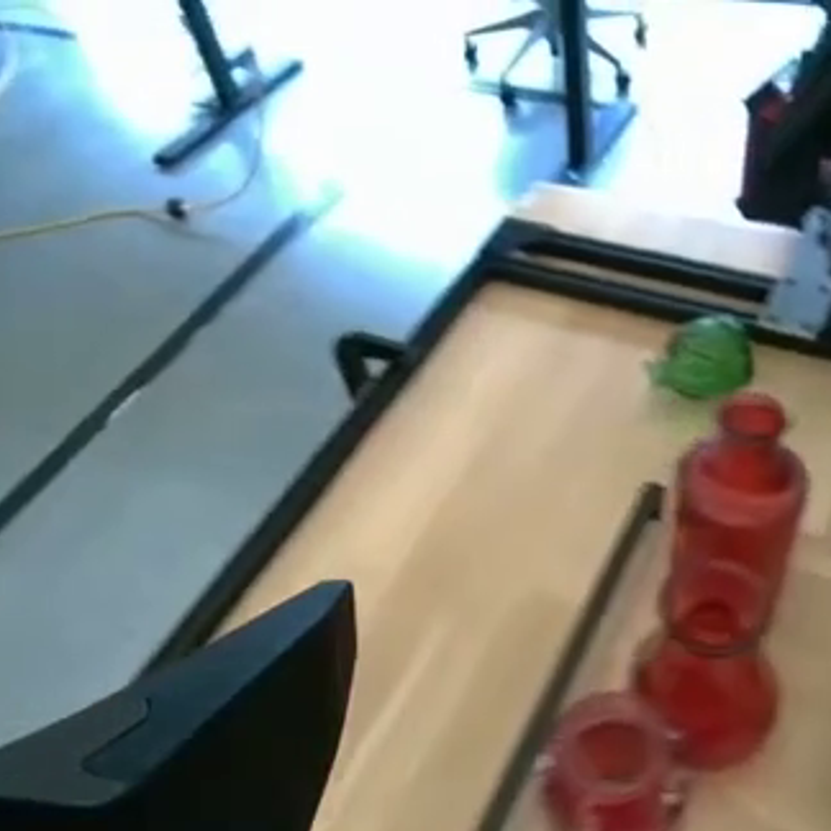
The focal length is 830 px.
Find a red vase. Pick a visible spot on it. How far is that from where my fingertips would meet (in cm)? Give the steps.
Where the fingertips would meet: pixel (602, 615), depth ≈ 11.0 cm
Red vase: pixel (742, 475), depth ≈ 34.8 cm
Forward = object depth - fingertip depth = 34.8 - 11.0 = 23.8 cm
Right of the fingertips ≈ 8.1 cm
Down from the fingertips ≈ -1.7 cm
Straight-line distance = √(forward² + right² + down²) = √(23.8² + 8.1² + (-1.7)²) = 25.2 cm
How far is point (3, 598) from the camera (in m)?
1.743
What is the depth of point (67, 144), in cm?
298.7
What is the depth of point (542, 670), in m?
0.574
